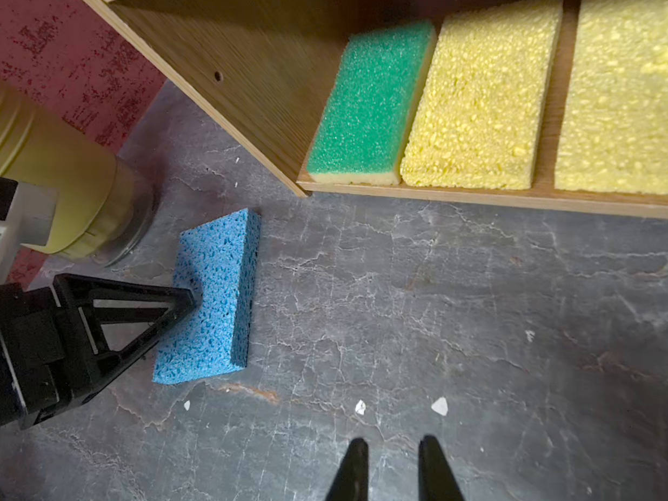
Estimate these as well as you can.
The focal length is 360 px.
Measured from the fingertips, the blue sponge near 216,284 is 9.0 inches away.
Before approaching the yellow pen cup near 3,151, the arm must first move 11.4 inches to the left and 1.1 inches up.
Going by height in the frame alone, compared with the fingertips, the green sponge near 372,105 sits higher.
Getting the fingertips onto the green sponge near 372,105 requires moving 0.2 inches to the left, 2.4 inches up and 8.0 inches forward.
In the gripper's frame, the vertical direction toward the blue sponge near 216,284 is down.
